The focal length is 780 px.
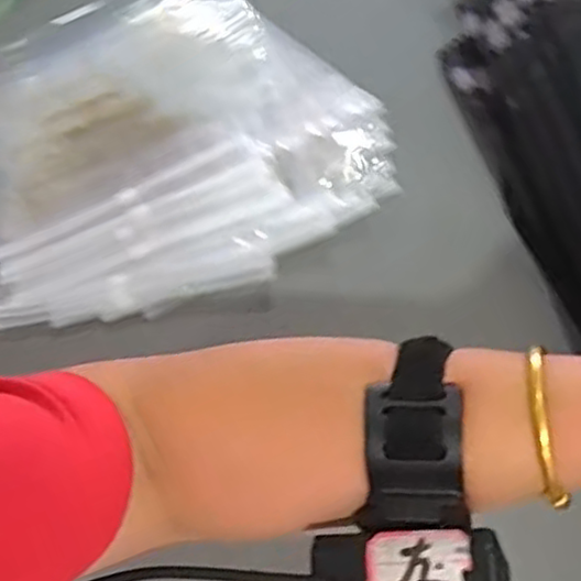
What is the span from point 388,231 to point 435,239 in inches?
1.23

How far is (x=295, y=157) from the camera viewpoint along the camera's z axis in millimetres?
559

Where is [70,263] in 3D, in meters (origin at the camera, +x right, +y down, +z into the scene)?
(-0.149, -0.018, 0.525)

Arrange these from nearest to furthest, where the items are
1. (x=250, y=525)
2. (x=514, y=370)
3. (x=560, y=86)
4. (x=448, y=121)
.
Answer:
(x=514, y=370) < (x=250, y=525) < (x=560, y=86) < (x=448, y=121)

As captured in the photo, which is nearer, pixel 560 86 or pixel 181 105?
pixel 560 86

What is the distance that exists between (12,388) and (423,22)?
954 mm

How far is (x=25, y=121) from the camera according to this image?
0.614m

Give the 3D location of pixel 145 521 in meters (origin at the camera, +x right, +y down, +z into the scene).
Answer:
(-0.061, 0.097, 0.323)

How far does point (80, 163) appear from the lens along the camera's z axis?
58.5 cm

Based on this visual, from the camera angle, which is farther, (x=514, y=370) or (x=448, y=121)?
(x=448, y=121)

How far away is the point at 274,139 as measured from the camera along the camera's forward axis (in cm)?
57.7

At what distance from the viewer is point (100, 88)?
24.51 inches

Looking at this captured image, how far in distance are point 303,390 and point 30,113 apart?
16.71 inches

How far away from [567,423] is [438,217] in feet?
0.888

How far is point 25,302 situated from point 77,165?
0.125m

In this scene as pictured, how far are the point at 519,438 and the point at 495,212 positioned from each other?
10.58 inches

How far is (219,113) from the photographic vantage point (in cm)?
59.4

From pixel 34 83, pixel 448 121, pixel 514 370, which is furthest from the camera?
pixel 34 83

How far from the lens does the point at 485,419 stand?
28.3cm

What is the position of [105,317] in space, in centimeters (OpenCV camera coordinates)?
(-12.2, 1.8, 50.8)

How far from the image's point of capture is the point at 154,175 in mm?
561

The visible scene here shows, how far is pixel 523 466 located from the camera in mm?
284

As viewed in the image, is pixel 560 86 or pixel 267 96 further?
pixel 267 96
